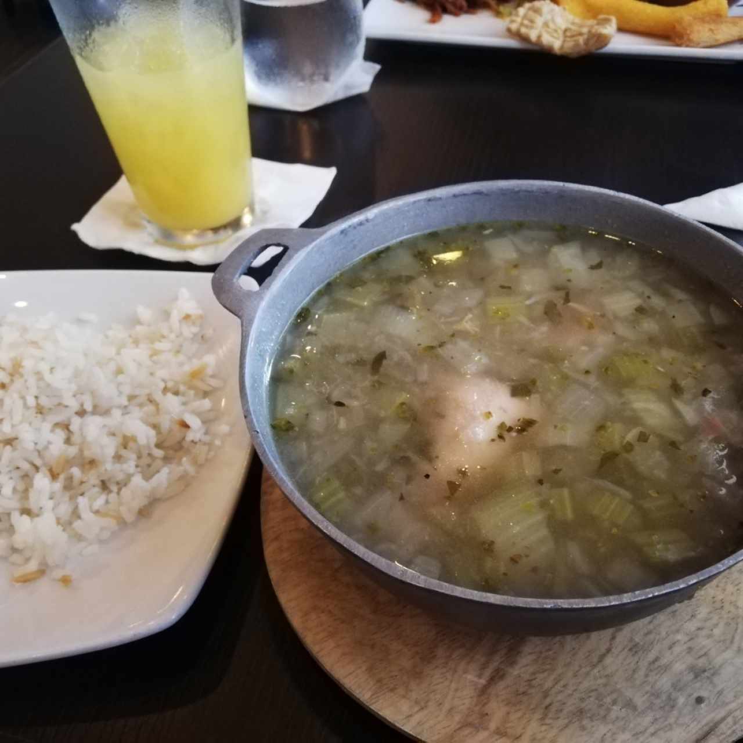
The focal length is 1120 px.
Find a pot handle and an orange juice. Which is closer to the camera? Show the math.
Pot handle: at (246, 258), depth ≈ 42.8 cm
Orange juice: at (175, 116), depth ≈ 55.3 cm
Depths: 42.8 < 55.3
Closer to the camera: pot handle
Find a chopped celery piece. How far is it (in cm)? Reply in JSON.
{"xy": [515, 526], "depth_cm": 40.2}
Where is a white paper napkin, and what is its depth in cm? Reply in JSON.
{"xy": [270, 206], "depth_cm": 61.3}
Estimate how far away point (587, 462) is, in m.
0.415
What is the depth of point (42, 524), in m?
0.443
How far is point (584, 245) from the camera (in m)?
0.480
